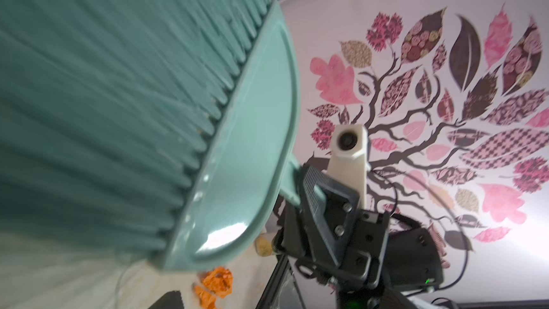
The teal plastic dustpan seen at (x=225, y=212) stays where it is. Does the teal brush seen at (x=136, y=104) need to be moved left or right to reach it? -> Right.
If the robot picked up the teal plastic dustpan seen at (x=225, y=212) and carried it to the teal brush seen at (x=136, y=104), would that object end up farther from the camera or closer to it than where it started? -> Closer.
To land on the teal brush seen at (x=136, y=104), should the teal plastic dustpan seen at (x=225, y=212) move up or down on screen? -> Up.
